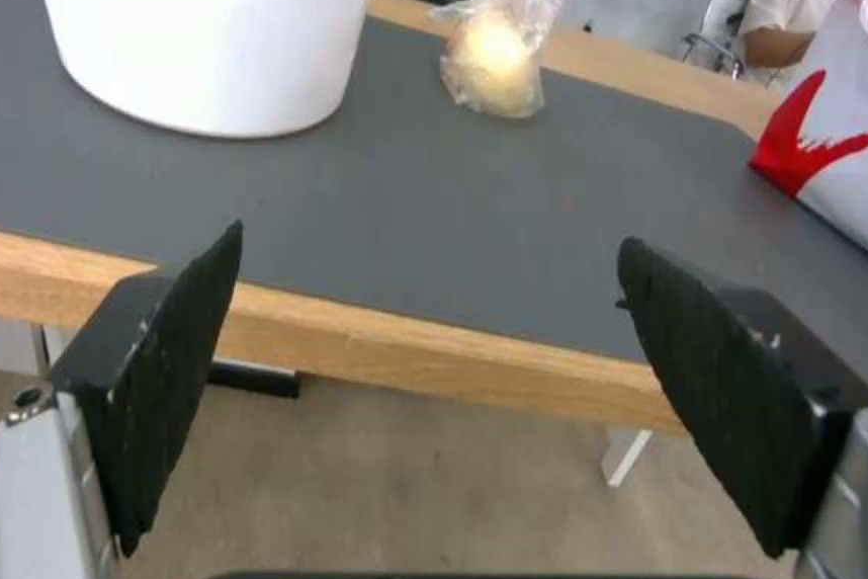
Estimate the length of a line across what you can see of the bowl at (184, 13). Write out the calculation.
Actual span ≈ 17.9 cm
Opposite edges: (48, 13), (365, 13)
Span in pixels = 365 − 48 = 317 px
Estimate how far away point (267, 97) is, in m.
0.292
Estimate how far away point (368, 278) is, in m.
0.246
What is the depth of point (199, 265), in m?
0.105
